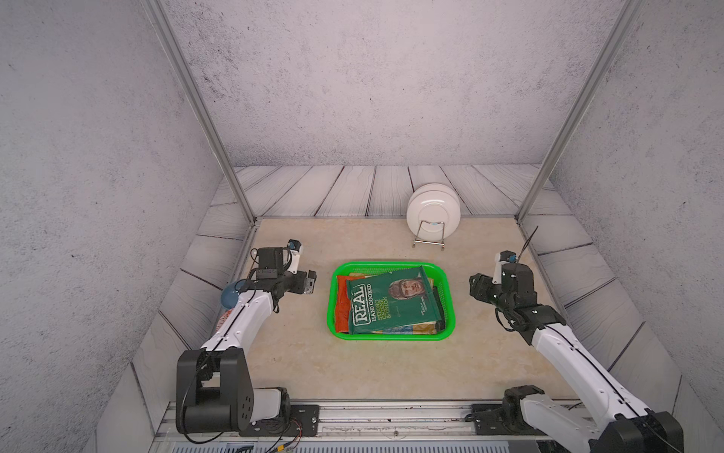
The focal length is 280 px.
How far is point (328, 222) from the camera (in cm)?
123.3
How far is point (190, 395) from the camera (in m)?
0.42
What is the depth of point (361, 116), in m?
0.94
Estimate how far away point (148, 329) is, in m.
0.70
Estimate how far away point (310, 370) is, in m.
0.84
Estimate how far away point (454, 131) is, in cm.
97.6
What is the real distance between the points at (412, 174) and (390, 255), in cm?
32.5
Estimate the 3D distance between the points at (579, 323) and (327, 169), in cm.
101.6
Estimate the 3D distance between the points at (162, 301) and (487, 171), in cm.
113.7
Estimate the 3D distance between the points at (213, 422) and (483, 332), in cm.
77.0
